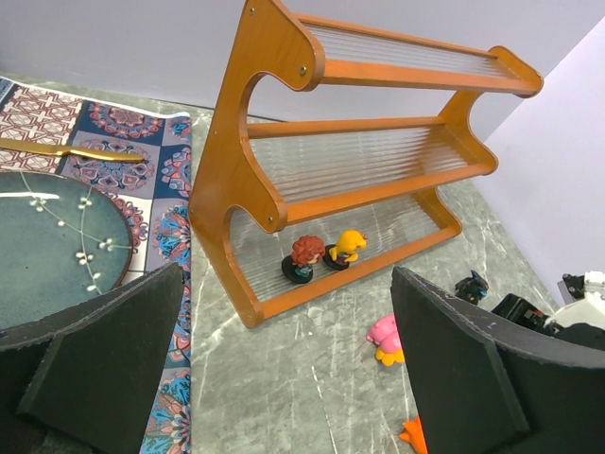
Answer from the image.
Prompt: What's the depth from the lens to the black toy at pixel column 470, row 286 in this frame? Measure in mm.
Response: 605

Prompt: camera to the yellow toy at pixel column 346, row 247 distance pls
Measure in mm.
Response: 512

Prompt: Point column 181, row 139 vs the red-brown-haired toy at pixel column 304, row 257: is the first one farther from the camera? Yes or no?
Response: yes

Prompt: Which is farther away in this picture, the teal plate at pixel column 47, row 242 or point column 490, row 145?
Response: point column 490, row 145

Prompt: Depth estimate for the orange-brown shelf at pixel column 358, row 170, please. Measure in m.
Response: 0.481

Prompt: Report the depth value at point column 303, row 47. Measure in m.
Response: 0.281

